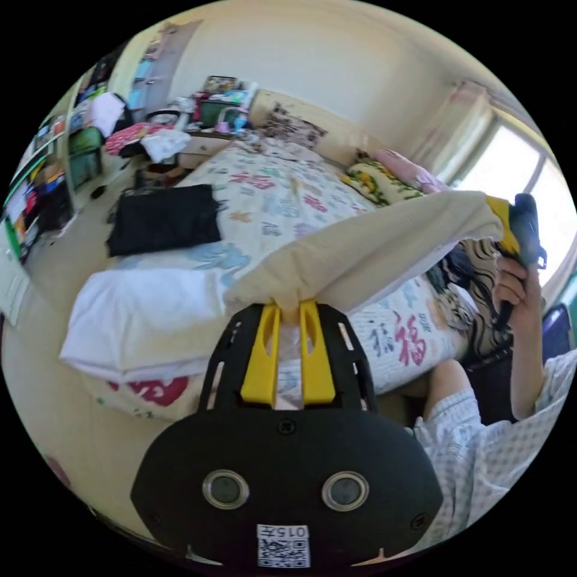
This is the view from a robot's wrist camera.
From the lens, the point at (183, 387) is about 9.3 in away.
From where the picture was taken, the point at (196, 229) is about 14.1 in away.
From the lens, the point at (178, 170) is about 47.4 in away.
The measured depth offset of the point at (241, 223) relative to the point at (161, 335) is 10.3 in.
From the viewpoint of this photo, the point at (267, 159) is 41.5 in away.
